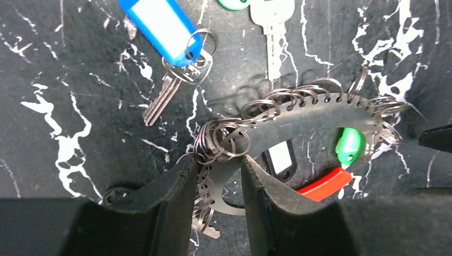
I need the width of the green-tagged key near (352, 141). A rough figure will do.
2 centimeters
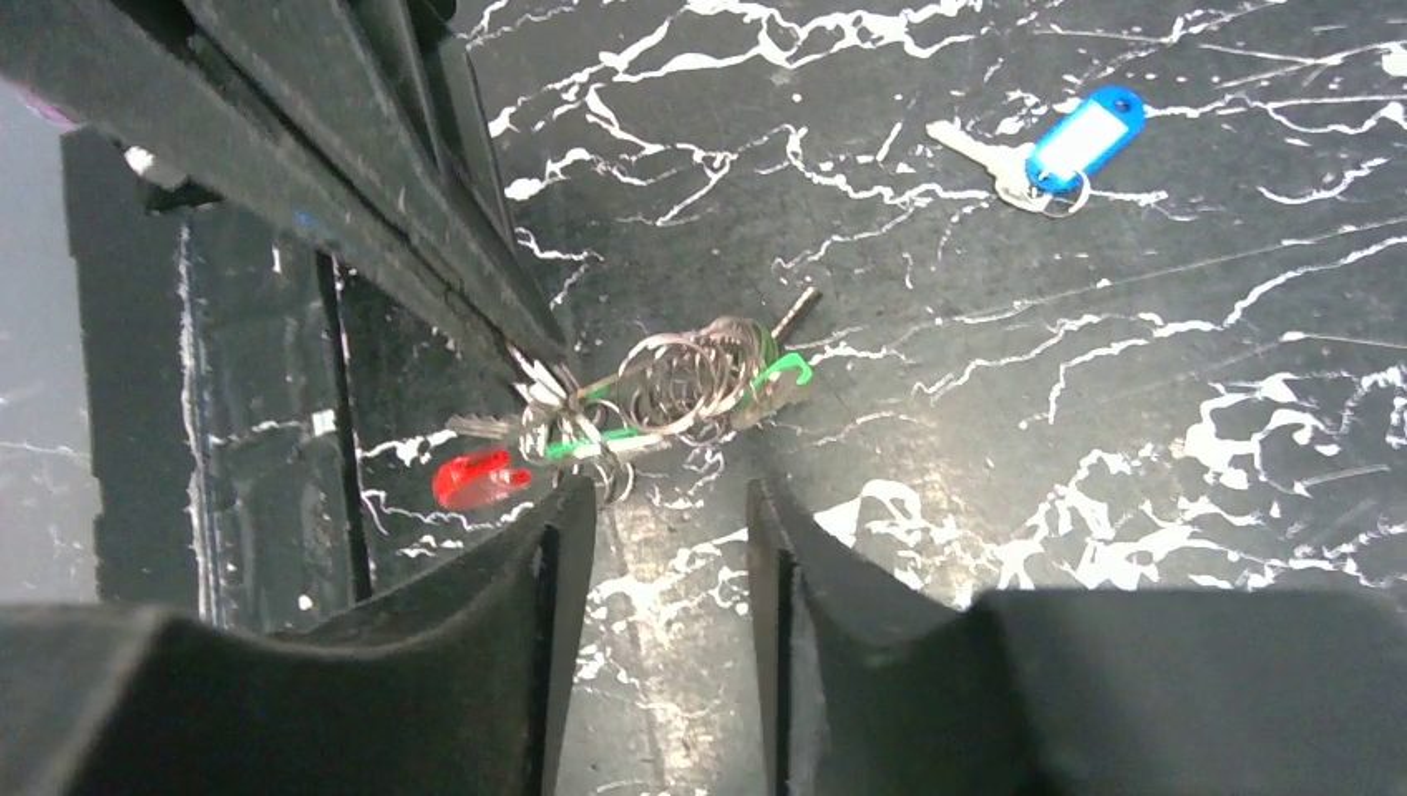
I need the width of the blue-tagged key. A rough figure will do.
2 centimeters
